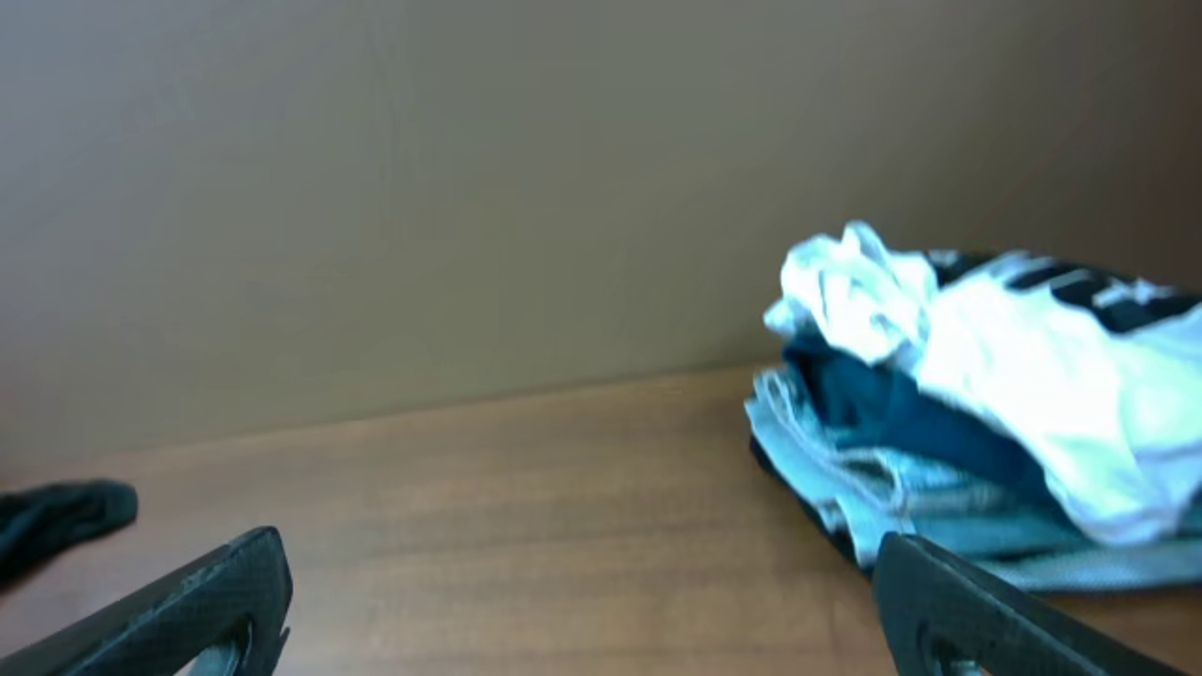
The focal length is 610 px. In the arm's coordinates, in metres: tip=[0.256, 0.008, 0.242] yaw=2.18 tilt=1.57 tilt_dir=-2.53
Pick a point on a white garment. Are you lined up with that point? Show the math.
White garment: at (1092, 391)
Spot straight below the gripper: below the image
Offset right in the image ≈ 0.225 m
Offset up in the image ≈ 0.192 m
Image right, in the arm's axes = (cos(yaw), sin(yaw)) = (cos(2.18), sin(2.18)) = (-0.572, 0.820)
Image up, in the arm's axes = (-sin(yaw), cos(yaw)) = (-0.820, -0.572)
Move = offset right × image right + offset up × image up = 0.225 × (-0.572, 0.820) + 0.192 × (-0.820, -0.572) = (-0.286, 0.075) m
Goal = tip + move = (0.256, 0.008) + (-0.286, 0.075) = (-0.030, 0.083) m
Length of the move = √((-0.286)² + 0.075²) = 0.296 m
Lined up (within 0.02 m)? 0.296 ≥ 0.02, so no
